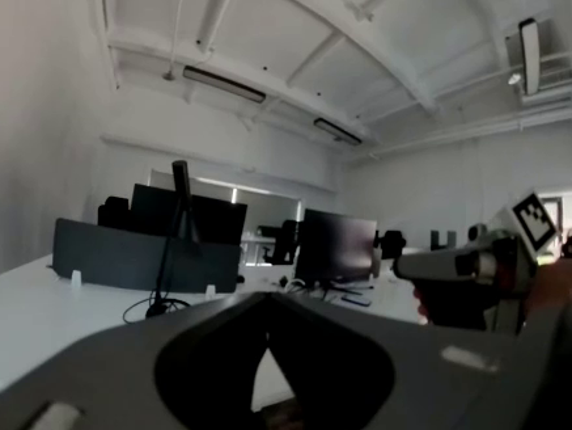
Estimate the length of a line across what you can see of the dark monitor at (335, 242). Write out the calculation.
Actual size ≈ 37.2 cm
Endpoints: (330, 280), (339, 215)
Size in the image = sqrt((339 - 330)^2 + (280 - 215)^2) = 66 px
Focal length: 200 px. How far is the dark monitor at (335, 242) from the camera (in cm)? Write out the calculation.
Depth = focal length * actual size / size in the image = 200 * 37.2 / 66 = 112.7 cm
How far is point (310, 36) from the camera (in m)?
2.21
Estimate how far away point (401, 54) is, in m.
2.12
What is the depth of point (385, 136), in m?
3.95
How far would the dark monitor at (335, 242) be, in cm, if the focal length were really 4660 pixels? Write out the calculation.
Depth = focal length * actual size / size in the image = 4660 * 37.2 / 66 = 2626.5 cm
